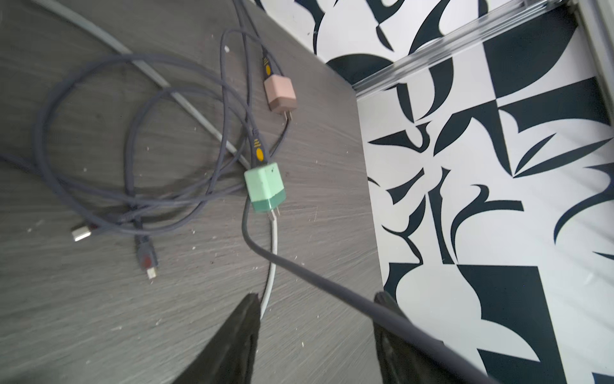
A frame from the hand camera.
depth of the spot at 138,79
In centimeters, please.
The depth is 20.1 centimeters.
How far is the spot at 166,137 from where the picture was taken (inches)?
Close to 8.3 inches.
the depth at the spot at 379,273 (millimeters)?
550 millimeters from the camera.
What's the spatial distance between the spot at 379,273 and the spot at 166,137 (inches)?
I get 20.8 inches.
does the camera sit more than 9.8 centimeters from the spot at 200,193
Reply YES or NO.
YES
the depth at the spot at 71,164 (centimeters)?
15.7 centimeters from the camera.
